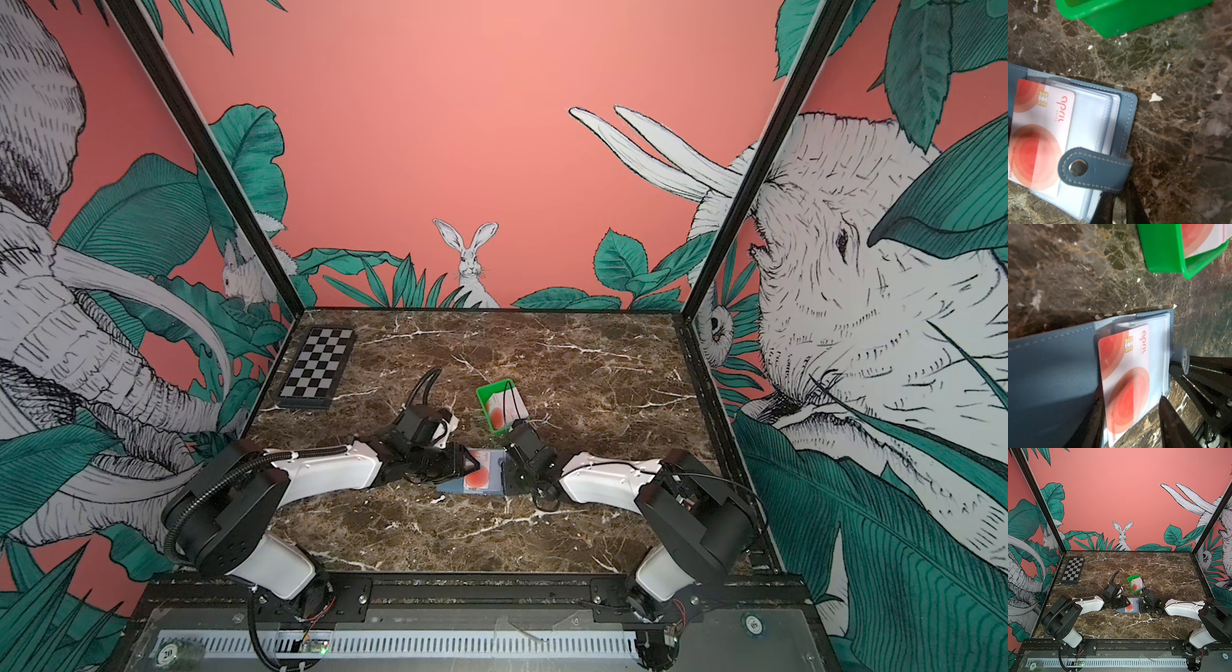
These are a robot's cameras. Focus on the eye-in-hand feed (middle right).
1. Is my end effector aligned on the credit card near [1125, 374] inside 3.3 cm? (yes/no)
yes
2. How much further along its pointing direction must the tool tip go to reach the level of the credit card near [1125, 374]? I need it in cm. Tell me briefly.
1 cm in the pointing direction.
